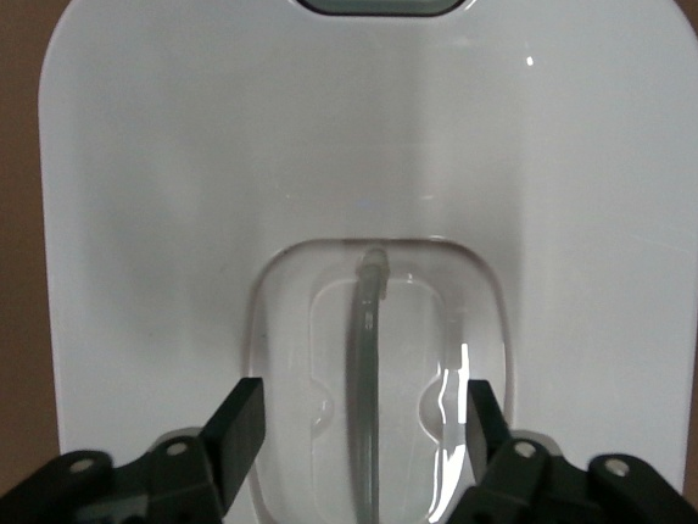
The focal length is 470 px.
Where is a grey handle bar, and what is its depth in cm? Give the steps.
Position in the image: (364, 341)
Edges: (348, 385), (378, 386)
Apparent size = √((378 - 348)² + (386 - 385)²) = 30 px
Physical size ≈ 1.1 cm
Depth = focal length · physical size / apparent size = 470 · 1.1 / 30 = 17.2 cm
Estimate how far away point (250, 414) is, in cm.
14.3
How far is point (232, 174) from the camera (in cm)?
15.9
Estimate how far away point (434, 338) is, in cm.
16.8
